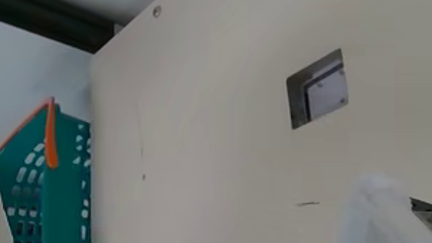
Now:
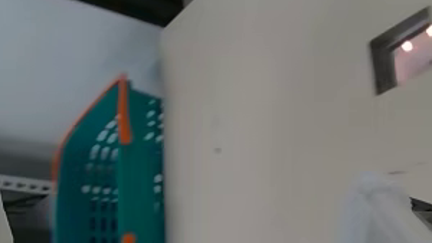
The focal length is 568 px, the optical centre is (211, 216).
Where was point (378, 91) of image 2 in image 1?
[294, 124]
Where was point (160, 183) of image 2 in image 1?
[87, 208]
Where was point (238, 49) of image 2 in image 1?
[166, 79]
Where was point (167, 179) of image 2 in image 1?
[94, 203]
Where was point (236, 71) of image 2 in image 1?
[164, 100]
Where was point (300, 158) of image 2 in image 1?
[222, 187]
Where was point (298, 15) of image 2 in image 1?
[223, 49]
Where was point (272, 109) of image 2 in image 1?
[197, 139]
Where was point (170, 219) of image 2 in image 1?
out of view
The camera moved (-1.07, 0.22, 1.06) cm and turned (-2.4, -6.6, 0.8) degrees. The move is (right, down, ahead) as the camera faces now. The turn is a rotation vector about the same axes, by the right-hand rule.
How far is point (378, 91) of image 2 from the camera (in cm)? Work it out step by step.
In image 1: (294, 124)
Lens distortion: small
Corrected for the turn = (294, 124) rotated by (2.4, 6.6, -0.8) degrees = (362, 95)
Parallax in x = 362 - 378 = -16 px
Pixels from centre = 362 - 211 = 151 px
Depth = (focal length × move right - pixels from centre × move ahead) / parallax = (568 × (-1.07) - 151 × 1.06) / (-16) = (-607.76 - 160.06) / (-16) = -767.82 / (-16) = 48.0 cm
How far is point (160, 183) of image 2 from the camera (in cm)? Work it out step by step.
In image 1: (87, 208)
Lens distortion: small
Corrected for the turn = (87, 208) rotated by (2.4, 6.6, -0.8) degrees = (154, 186)
Parallax in x = 154 - 160 = -6 px, too small to triangulate
Estimated depth ≈ 76.7 cm
